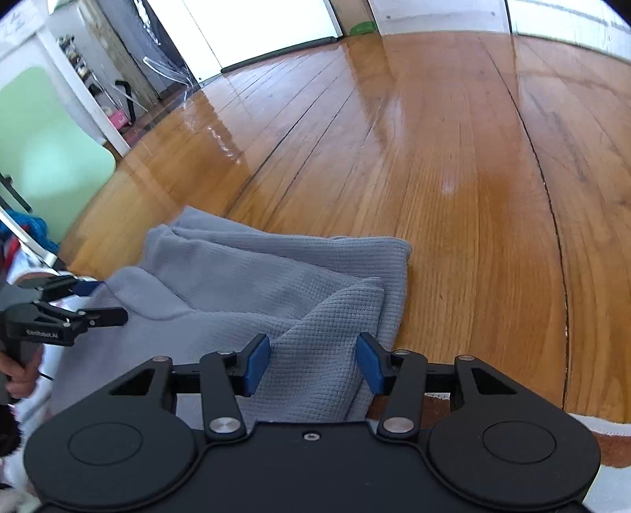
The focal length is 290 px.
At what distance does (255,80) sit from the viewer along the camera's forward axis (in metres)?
0.776

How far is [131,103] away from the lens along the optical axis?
1690 mm

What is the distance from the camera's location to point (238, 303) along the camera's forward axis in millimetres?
209

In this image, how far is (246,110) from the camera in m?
0.582

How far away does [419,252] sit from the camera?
8.12 inches

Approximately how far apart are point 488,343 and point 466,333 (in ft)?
0.051

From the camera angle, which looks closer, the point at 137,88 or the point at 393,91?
the point at 393,91

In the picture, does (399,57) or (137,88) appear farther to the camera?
(137,88)

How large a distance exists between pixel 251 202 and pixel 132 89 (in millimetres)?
2255

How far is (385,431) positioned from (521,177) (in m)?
0.264

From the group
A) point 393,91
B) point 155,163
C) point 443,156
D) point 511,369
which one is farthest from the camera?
point 155,163

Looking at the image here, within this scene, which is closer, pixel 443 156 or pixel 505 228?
pixel 505 228

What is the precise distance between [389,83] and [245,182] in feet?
0.999

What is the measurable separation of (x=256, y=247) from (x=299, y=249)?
1.54 inches

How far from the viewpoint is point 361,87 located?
44.2 centimetres

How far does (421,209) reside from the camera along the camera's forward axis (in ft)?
0.756

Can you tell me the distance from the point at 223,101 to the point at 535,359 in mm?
921

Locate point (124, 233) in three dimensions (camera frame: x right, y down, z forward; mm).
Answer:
(-319, -69, 444)

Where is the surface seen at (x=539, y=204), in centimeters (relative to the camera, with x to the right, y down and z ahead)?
(19.3, -5.7, 18.5)

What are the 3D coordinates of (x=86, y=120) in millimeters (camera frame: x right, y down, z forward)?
(-787, -543, 731)

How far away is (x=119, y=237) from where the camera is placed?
44.6 centimetres

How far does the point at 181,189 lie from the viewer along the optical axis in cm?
44.2

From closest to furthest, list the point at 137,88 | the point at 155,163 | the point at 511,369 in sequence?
the point at 511,369
the point at 155,163
the point at 137,88
